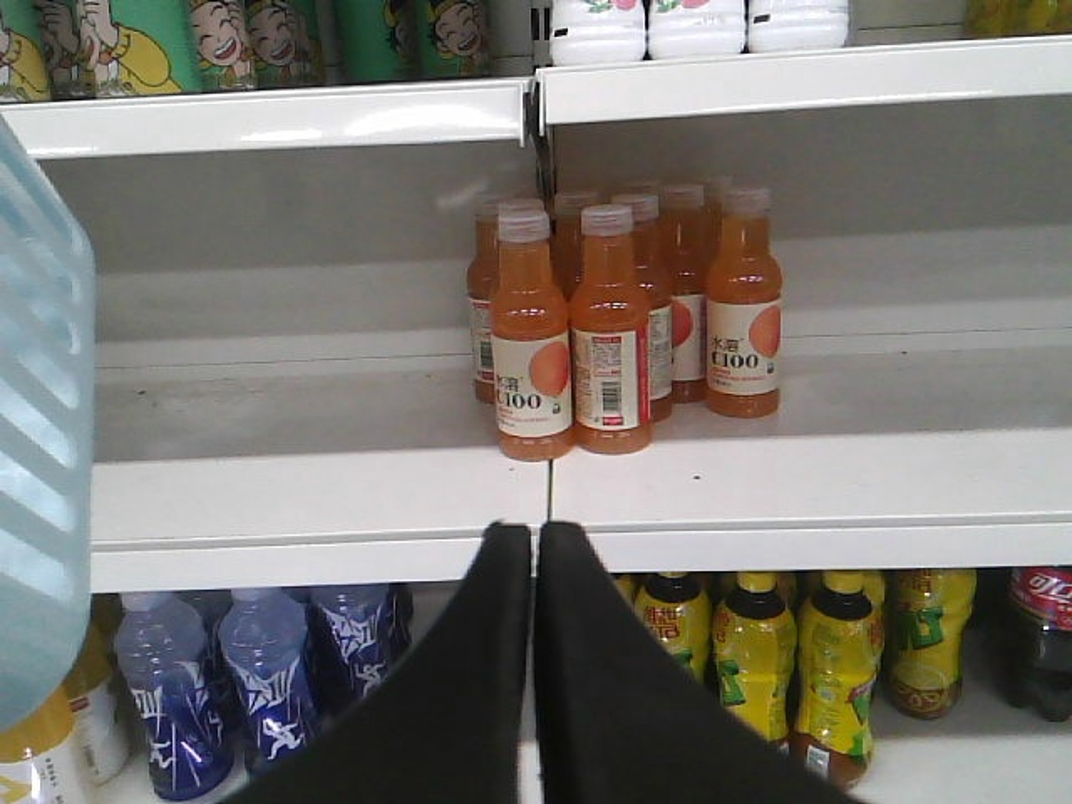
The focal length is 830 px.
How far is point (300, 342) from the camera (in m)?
0.89
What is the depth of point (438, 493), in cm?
63.2
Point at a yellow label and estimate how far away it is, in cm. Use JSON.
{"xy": [754, 649], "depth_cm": 66.8}
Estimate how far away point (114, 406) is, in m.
0.84
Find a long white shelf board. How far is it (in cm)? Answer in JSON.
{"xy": [995, 67], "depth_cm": 44.6}
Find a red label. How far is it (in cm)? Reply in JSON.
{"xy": [1041, 590], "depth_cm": 73.0}
